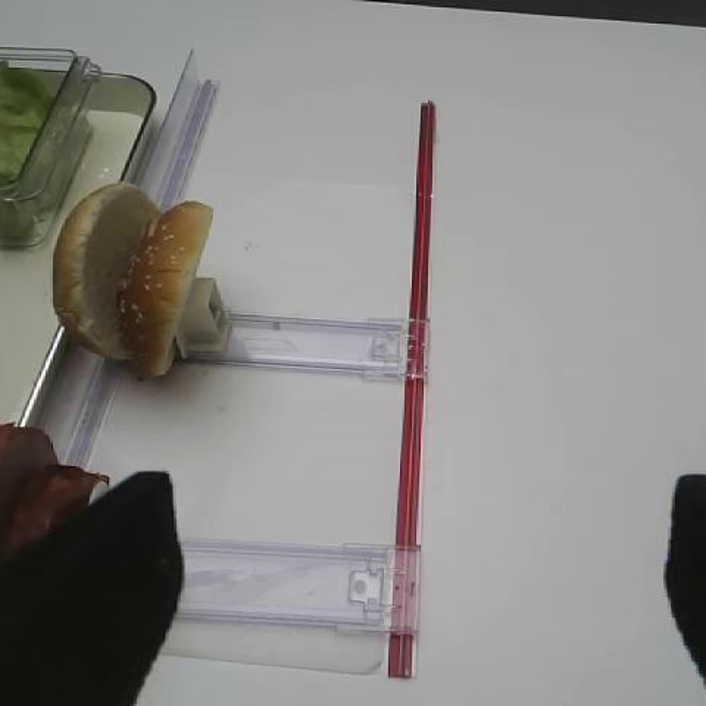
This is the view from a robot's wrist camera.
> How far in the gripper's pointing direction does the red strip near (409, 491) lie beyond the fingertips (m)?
0.206 meters.
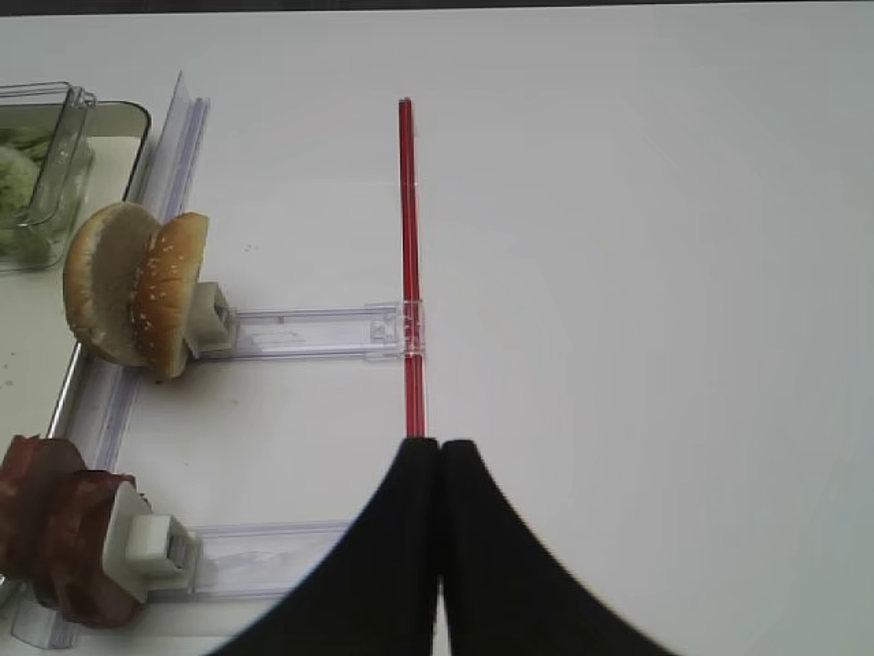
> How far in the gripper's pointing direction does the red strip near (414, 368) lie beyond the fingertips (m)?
0.255 meters.
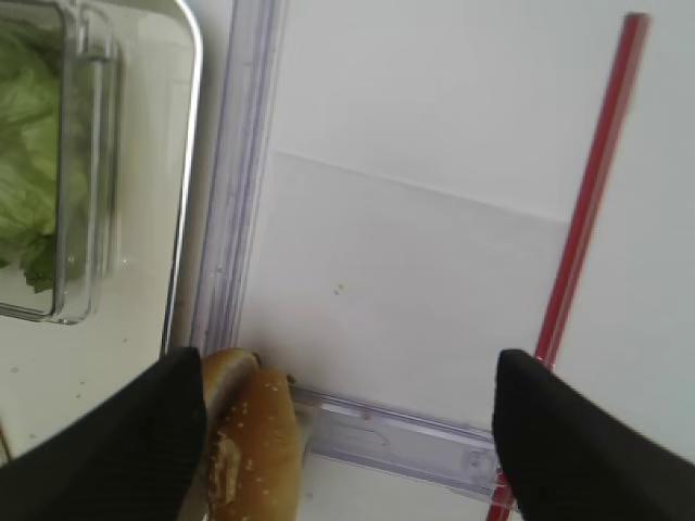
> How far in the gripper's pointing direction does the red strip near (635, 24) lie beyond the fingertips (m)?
0.157 meters.
